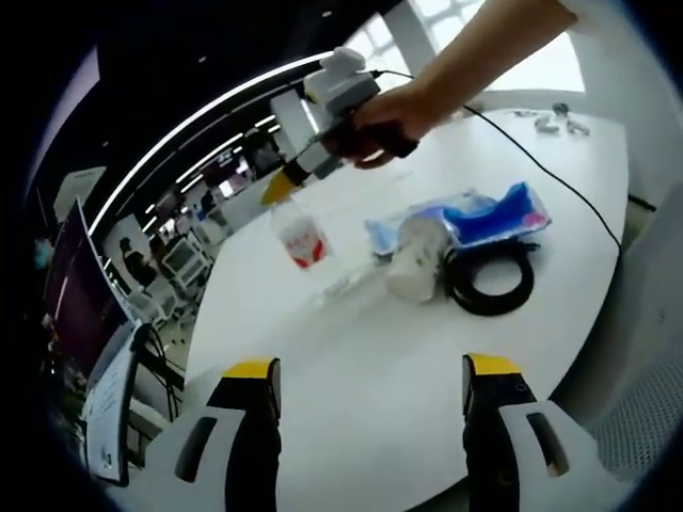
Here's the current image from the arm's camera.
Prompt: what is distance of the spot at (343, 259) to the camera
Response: 40 centimeters.

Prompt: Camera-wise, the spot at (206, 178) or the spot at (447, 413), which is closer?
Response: The spot at (447, 413).

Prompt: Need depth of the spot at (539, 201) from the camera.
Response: 22 centimeters.

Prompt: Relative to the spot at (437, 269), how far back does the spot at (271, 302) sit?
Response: 14 centimeters.

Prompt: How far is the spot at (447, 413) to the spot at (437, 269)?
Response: 15 centimeters.

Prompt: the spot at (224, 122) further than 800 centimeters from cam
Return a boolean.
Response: False

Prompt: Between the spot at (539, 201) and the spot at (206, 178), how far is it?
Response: 372 centimeters.

